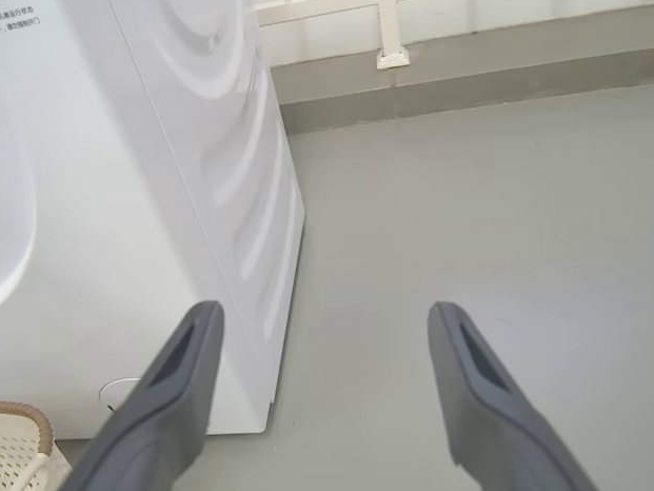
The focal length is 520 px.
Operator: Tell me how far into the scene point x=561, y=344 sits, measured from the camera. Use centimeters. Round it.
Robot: Roughly 56 cm.
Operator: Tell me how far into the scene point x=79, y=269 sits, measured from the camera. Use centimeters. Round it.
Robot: Roughly 40 cm.
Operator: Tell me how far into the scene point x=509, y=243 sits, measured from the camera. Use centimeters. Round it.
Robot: Roughly 71 cm.
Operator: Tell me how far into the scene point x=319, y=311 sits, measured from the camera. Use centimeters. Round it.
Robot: Roughly 68 cm.
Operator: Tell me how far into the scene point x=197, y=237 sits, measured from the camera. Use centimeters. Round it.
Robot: Roughly 41 cm.
